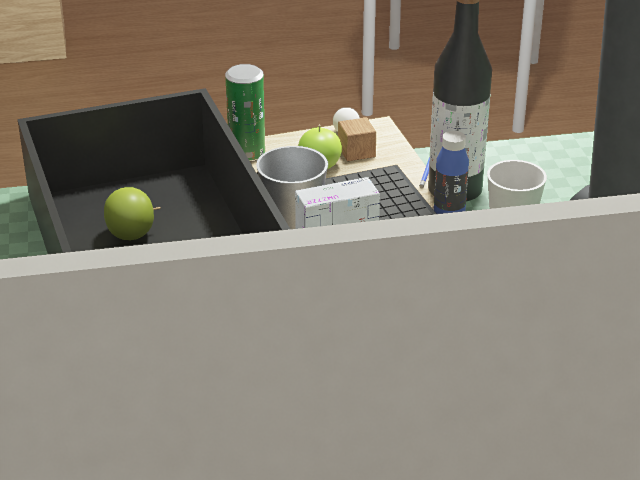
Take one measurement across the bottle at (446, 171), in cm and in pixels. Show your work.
True size ~ 4.1 cm
Endpoints: (436, 171), (467, 173)
Size in the image = sqrt((467 - 436)**2 + (173 - 171)**2) = 31 px
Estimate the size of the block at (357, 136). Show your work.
True size ~ 5.7 cm
Endpoints: (355, 119), (360, 158)
Size in the image = sqrt((360 - 355)**2 + (158 - 119)**2) = 39 px
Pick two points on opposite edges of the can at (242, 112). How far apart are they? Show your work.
True size ~ 5.1 cm
Endpoints: (227, 113), (263, 112)
Size in the image = sqrt((263 - 227)**2 + (113 - 112)**2) = 36 px
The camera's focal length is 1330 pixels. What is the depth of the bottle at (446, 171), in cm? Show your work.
Distance = focal length * true size / size in the image = 1330 * 4.1 / 31 = 175.9 cm
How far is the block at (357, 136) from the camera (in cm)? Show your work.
Distance = focal length * true size / size in the image = 1330 * 5.7 / 39 = 194.4 cm
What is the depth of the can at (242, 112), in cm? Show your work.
Distance = focal length * true size / size in the image = 1330 * 5.1 / 36 = 188.4 cm
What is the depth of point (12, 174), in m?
3.12
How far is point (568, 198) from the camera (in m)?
1.84
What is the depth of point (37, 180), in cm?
166.0
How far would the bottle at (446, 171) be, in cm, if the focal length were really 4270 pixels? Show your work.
Distance = focal length * true size / size in the image = 4270 * 4.1 / 31 = 564.7 cm
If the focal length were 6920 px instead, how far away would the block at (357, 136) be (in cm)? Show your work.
Distance = focal length * true size / size in the image = 6920 * 5.7 / 39 = 1011.4 cm
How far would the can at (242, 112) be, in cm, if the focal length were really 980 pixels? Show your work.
Distance = focal length * true size / size in the image = 980 * 5.1 / 36 = 138.8 cm
